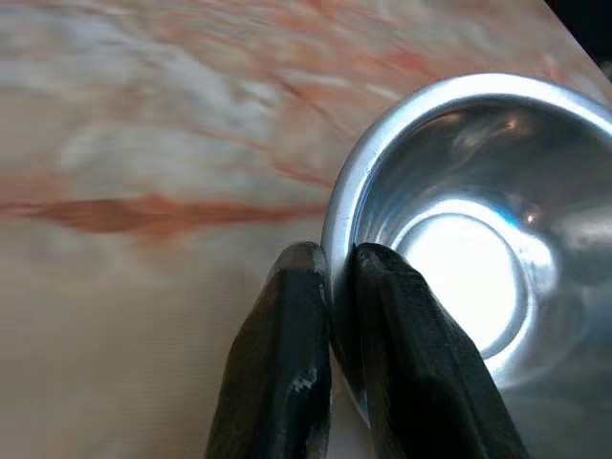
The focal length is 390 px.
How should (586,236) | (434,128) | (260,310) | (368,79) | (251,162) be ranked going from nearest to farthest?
(260,310) < (434,128) < (586,236) < (251,162) < (368,79)

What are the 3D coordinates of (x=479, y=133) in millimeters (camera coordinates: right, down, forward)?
(55, -34, 128)

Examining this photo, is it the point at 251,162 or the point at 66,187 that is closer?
the point at 66,187

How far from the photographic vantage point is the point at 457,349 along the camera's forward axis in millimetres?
62

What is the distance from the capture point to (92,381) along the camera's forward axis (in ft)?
0.39

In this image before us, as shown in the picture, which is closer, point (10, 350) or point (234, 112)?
point (10, 350)

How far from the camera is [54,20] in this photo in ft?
0.69

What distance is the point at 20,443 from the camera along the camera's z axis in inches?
4.24

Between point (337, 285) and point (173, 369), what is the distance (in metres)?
0.07

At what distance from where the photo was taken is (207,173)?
0.17 metres

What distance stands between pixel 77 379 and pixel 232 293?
0.178ft

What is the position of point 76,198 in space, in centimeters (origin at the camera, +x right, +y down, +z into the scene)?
(-9.5, -1.5, 15.4)

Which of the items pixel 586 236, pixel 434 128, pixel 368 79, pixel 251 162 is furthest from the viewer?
pixel 368 79

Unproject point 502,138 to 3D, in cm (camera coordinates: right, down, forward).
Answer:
(6.4, -3.3, 13.1)

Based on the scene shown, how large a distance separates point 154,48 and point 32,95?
0.224ft

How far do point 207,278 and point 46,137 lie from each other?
0.10 metres

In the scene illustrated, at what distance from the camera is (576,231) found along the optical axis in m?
0.14

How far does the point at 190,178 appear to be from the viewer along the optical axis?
0.17 m

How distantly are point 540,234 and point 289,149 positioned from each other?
0.12m

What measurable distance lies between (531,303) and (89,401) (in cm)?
15.8

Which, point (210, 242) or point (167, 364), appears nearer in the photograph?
point (167, 364)

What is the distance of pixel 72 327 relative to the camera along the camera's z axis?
0.13 meters

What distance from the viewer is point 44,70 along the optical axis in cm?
18.9
